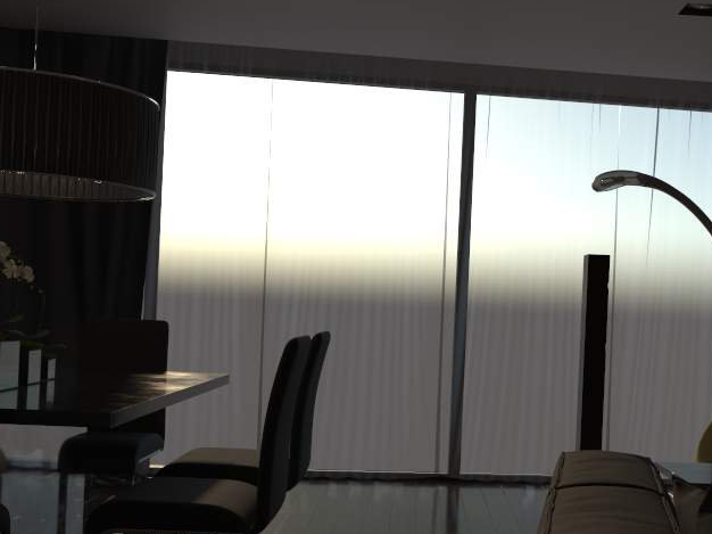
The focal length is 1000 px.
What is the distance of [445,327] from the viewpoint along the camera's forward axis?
20.4 feet

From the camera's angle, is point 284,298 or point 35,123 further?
point 284,298

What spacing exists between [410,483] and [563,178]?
2.15 metres

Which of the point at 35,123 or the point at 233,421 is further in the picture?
the point at 233,421

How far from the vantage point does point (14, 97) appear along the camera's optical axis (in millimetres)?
3110

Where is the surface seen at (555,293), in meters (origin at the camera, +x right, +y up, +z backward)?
(1.27, -0.16, -6.28)

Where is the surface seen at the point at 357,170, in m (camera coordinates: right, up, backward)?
(0.02, 0.59, -6.22)

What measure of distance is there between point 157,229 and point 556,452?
9.24ft

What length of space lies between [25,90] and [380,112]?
3330 mm

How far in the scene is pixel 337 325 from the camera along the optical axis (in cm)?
621

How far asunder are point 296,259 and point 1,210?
167 cm

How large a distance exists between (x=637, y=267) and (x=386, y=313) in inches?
64.3

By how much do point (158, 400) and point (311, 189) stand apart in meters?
3.29

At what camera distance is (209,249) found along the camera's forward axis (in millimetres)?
6200

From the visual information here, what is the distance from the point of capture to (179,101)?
20.4 feet

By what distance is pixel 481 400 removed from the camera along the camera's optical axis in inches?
245

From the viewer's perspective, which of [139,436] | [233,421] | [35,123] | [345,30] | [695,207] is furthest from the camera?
[233,421]

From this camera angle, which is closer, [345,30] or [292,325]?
[345,30]

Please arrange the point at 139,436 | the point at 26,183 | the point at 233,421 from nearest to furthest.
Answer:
the point at 26,183 < the point at 139,436 < the point at 233,421

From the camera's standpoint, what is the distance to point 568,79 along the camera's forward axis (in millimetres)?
6325

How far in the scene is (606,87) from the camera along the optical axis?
631 centimetres

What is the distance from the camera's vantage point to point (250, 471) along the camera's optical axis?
11.6 feet

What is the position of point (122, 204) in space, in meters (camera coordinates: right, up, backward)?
(-1.33, 0.36, -5.97)
